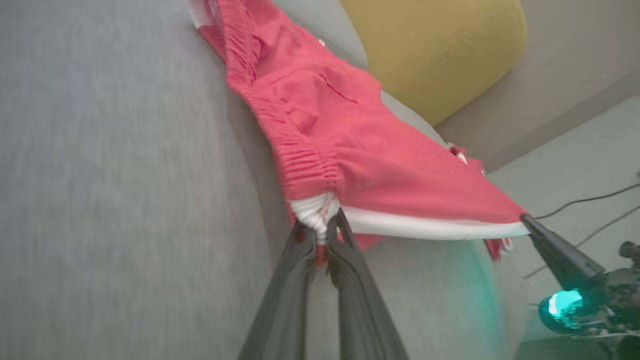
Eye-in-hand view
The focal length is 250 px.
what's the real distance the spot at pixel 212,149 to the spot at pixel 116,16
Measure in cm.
9 centimeters.
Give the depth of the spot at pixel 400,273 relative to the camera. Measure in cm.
19 centimeters.
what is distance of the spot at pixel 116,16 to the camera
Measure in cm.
12 centimeters.
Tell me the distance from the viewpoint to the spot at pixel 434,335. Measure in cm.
19 centimeters.
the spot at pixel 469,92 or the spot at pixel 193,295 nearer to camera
The spot at pixel 193,295.
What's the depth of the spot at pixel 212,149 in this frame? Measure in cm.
12 centimeters.
